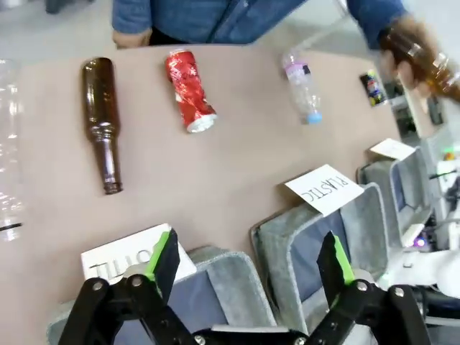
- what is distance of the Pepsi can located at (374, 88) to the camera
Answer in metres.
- 0.734 m
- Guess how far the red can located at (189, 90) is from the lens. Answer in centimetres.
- 38.9 cm
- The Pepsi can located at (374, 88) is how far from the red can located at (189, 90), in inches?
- 25.9 in
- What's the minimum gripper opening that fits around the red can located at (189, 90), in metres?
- 0.044 m
